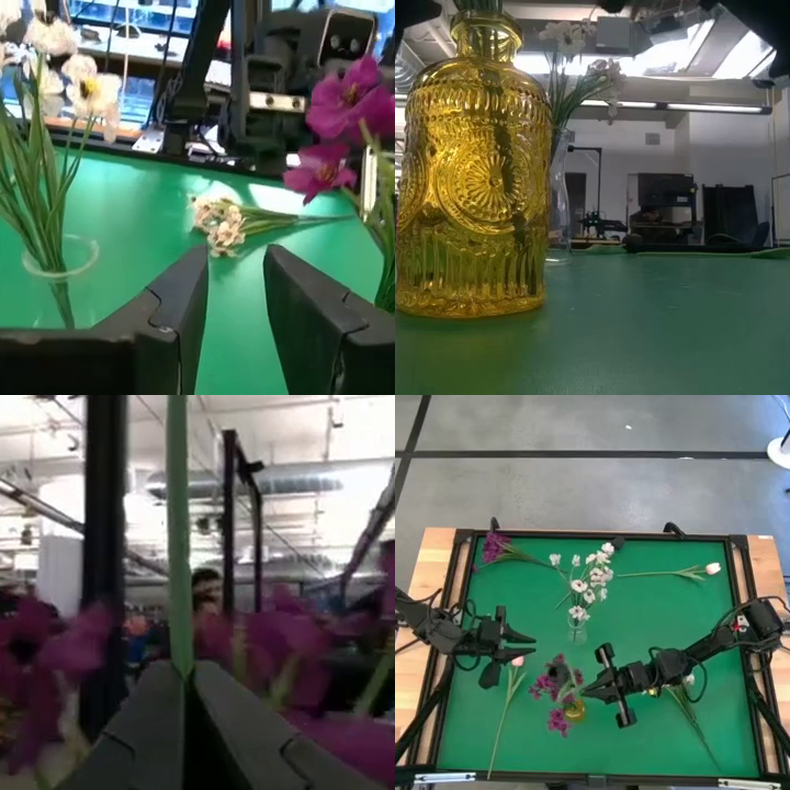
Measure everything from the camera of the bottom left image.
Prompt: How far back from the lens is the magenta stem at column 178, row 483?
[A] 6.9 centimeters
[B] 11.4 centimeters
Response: [B] 11.4 centimeters

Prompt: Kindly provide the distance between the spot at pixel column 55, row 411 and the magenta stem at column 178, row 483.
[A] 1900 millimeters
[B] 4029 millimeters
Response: [B] 4029 millimeters

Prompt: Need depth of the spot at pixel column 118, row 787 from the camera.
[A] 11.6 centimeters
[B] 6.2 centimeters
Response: [B] 6.2 centimeters

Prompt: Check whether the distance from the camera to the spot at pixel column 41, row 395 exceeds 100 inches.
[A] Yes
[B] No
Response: [A] Yes

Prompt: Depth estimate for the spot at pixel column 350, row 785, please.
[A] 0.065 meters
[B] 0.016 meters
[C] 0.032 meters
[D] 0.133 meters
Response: [A] 0.065 meters

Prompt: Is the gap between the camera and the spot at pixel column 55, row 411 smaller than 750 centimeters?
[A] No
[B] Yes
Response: [B] Yes

